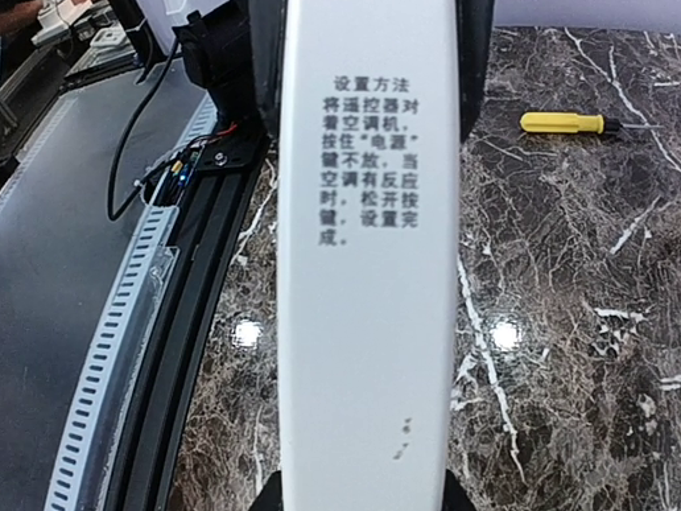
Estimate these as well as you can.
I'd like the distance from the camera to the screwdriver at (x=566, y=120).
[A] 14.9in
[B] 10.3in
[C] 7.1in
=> [A] 14.9in
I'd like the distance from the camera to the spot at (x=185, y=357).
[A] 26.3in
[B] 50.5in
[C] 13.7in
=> [C] 13.7in
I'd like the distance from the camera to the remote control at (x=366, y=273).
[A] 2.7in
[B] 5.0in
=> [A] 2.7in
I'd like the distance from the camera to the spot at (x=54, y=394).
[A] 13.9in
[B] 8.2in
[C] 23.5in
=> [A] 13.9in
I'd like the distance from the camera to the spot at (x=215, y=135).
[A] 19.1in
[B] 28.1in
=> [A] 19.1in
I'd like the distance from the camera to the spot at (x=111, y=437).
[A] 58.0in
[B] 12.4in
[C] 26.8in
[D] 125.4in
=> [B] 12.4in
